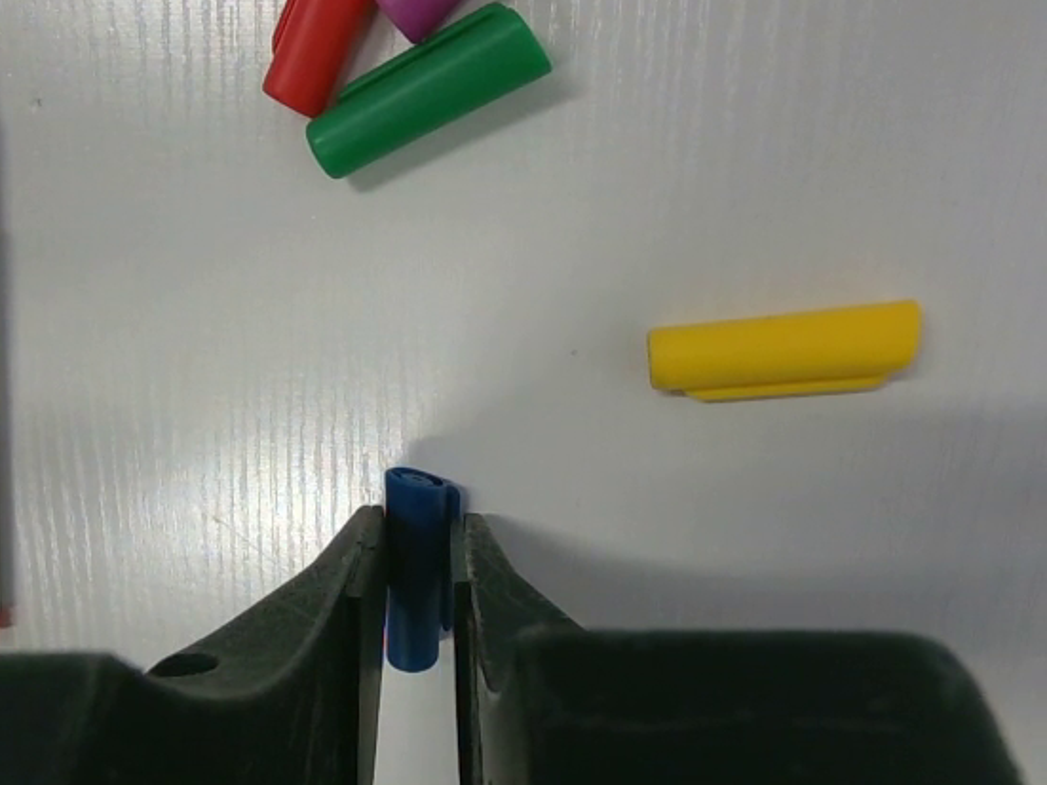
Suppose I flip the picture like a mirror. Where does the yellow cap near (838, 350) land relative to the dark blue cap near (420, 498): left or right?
left
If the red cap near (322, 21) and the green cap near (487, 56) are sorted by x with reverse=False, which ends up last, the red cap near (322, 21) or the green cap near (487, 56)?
the green cap
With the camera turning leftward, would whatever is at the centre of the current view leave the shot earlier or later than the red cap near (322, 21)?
earlier
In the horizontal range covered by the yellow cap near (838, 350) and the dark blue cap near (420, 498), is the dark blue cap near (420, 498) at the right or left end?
left
